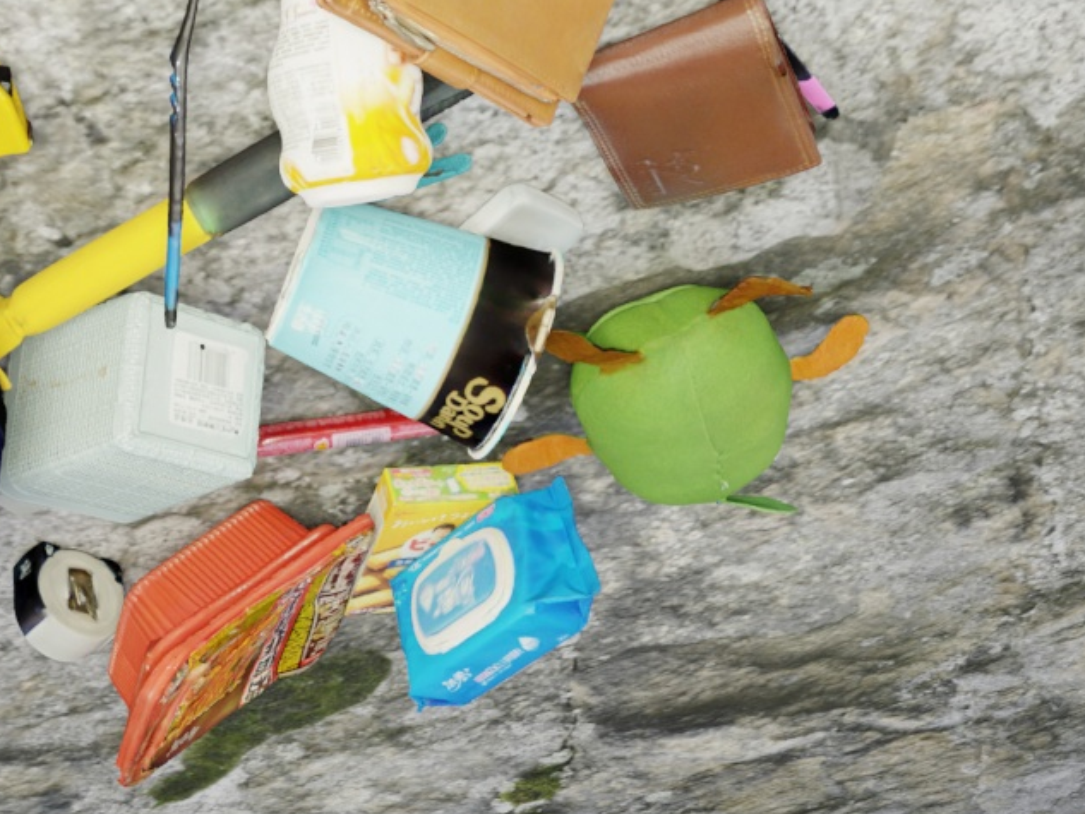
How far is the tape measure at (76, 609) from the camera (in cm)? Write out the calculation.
Edge pixels: (69, 548), (69, 662)
True size ≈ 7.0 cm
Size in pixels = 662 − 548 = 114 px
Focal length ≈ 1570 px
Depth = focal length × true size / size in pixels = 1570 × 7.0 / 114 = 96.4 cm
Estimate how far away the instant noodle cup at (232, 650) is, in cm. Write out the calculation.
Edge pixels: (118, 694), (372, 520)
True size ≈ 18.9 cm
Size in pixels = √((372 − 118)² + (694 − 520)²) = 308 px
Depth = focal length × true size / size in pixels = 1570 × 18.9 / 308 = 96.3 cm
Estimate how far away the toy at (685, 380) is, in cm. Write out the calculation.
Edge pixels: (546, 346), (861, 346)
True size ≈ 18.2 cm
Size in pixels = 861 − 546 = 315 px
Depth = focal length × true size / size in pixels = 1570 × 18.2 / 315 = 90.7 cm
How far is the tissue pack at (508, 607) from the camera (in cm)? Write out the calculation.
Edge pixels: (403, 653), (582, 539)
True size ≈ 13.1 cm
Size in pixels = √((582 − 403)² + (653 − 539)²) = 212 px
Depth = focal length × true size / size in pixels = 1570 × 13.1 / 212 = 97.0 cm
